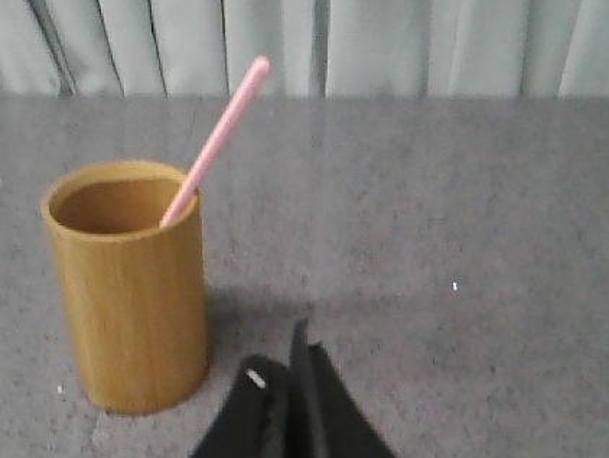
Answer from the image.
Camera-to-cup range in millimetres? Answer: 357
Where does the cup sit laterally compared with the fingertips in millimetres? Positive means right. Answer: -76
